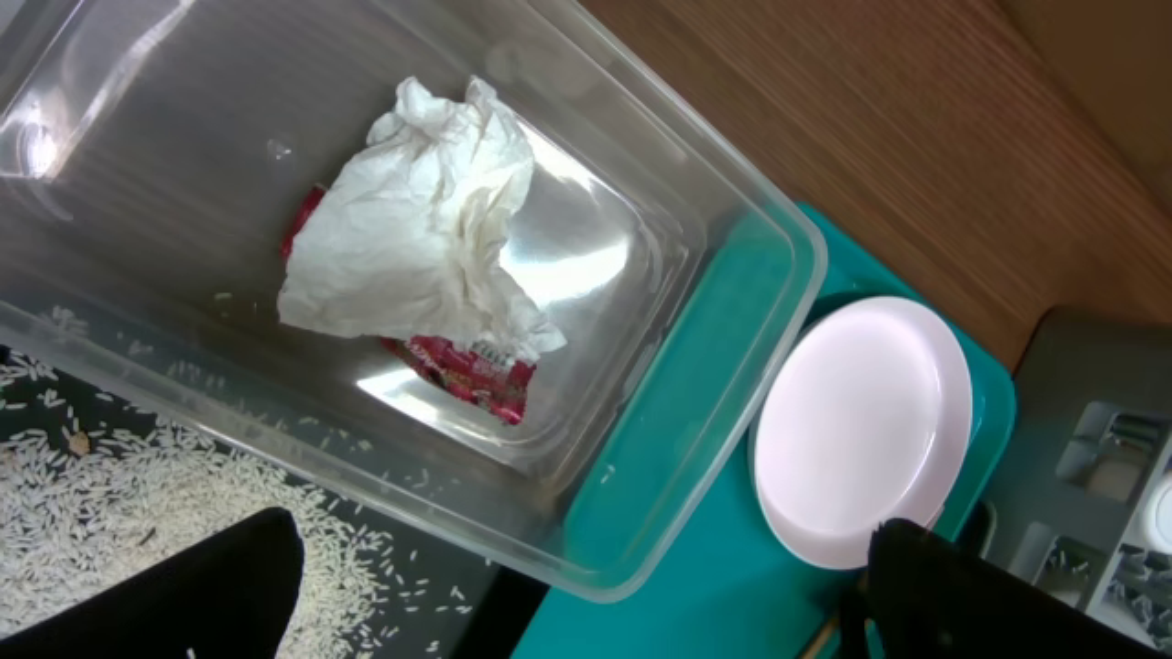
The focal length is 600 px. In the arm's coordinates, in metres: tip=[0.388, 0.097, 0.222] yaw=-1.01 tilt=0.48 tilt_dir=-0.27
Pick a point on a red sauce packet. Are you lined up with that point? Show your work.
Red sauce packet: at (478, 376)
Where the gripper would land: (441, 352)
Offset right in the picture: about 0.017 m
Offset up in the picture: about -0.013 m
Picture right, in the arm's axes = (cos(yaw), sin(yaw)) = (cos(-1.01), sin(-1.01)) = (0.532, -0.847)
Picture up, in the arm's axes = (-sin(yaw), cos(yaw)) = (0.847, 0.532)
Move = offset right * picture right + offset up * picture up = 0.017 * (0.532, -0.847) + (-0.013) * (0.847, 0.532) = (-0.002, -0.021) m
Goal = tip + move = (0.388, 0.097) + (-0.002, -0.021) = (0.386, 0.076) m
Distance to move = sqrt((-0.002)^2 + (-0.021)^2) = 0.021 m
Lined up (within 0.02 m)? 0.021 >= 0.02, so no
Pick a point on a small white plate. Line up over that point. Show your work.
Small white plate: at (861, 431)
Where the gripper would land: (441, 352)
Offset right in the picture: about 0.291 m
Offset up in the picture: about -0.080 m
Picture right, in the arm's axes = (cos(yaw), sin(yaw)) = (cos(-1.01), sin(-1.01)) = (0.532, -0.847)
Picture up, in the arm's axes = (-sin(yaw), cos(yaw)) = (0.847, 0.532)
Move = offset right * picture right + offset up * picture up = 0.291 * (0.532, -0.847) + (-0.080) * (0.847, 0.532) = (0.087, -0.289) m
Goal = tip + move = (0.388, 0.097) + (0.087, -0.289) = (0.475, -0.192) m
Distance to move = sqrt(0.087^2 + (-0.289)^2) = 0.302 m
Already lined up (within 0.02 m)? 0.302 >= 0.02, so no
